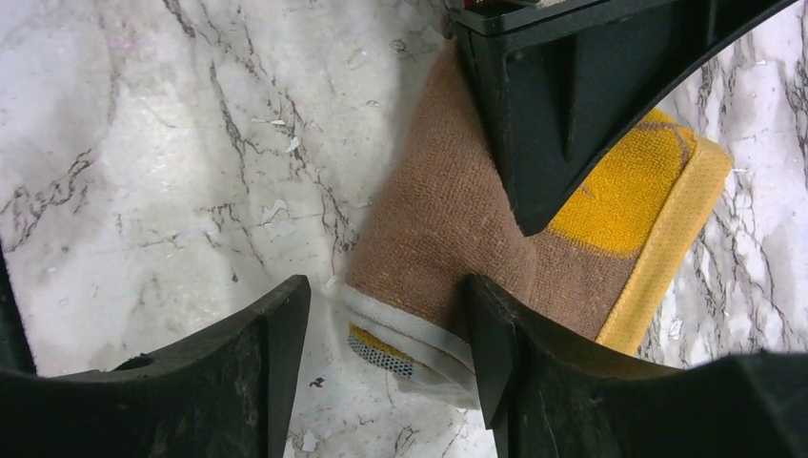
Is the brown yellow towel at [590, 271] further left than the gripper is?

no

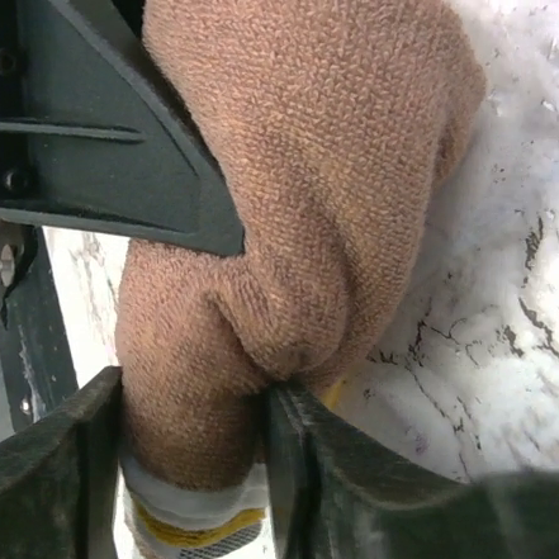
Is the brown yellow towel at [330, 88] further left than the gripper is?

no

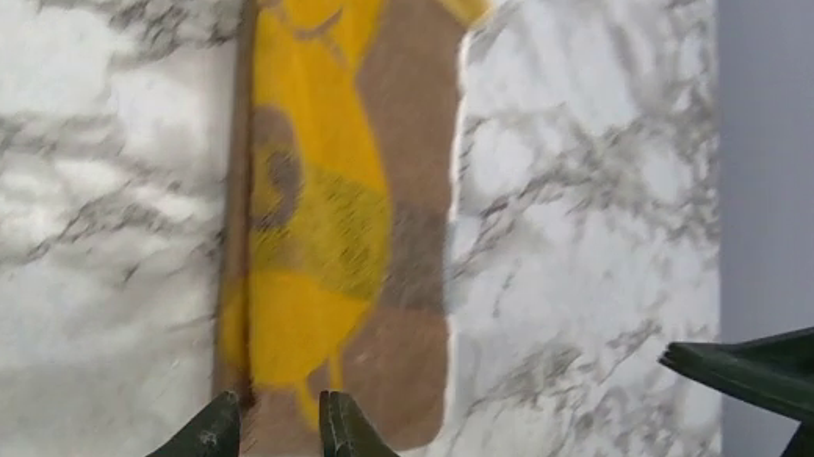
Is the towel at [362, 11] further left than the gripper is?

no

